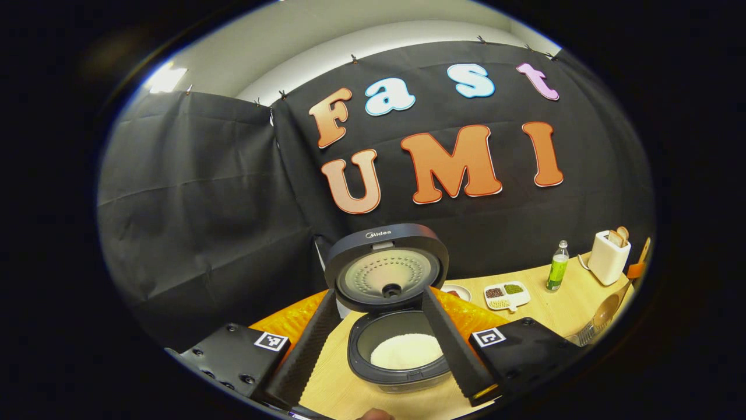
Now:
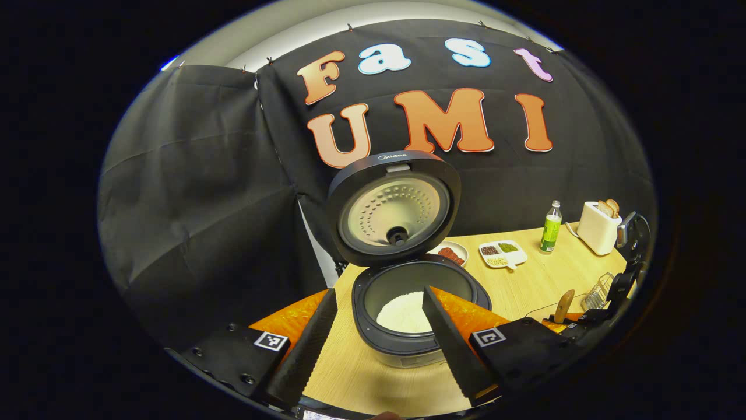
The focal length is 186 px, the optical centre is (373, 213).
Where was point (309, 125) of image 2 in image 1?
[323, 169]
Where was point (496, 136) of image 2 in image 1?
[504, 176]
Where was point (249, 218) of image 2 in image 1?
[267, 256]
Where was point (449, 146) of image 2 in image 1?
[456, 191]
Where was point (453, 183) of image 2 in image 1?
[439, 251]
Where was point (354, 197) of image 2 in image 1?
[348, 265]
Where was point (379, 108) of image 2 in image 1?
[387, 154]
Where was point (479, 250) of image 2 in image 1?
[484, 293]
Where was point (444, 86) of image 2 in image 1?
[450, 124]
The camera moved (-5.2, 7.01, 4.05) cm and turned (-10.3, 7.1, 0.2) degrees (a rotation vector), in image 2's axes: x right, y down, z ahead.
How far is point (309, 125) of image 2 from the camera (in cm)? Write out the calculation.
Match in image 1: (323, 169)
Lens distortion: too large to triangulate
Depth by eye ≈ 76.3 cm
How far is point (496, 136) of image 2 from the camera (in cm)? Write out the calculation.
Match in image 1: (504, 176)
Lens distortion: too large to triangulate
Depth by eye ≈ 53.9 cm
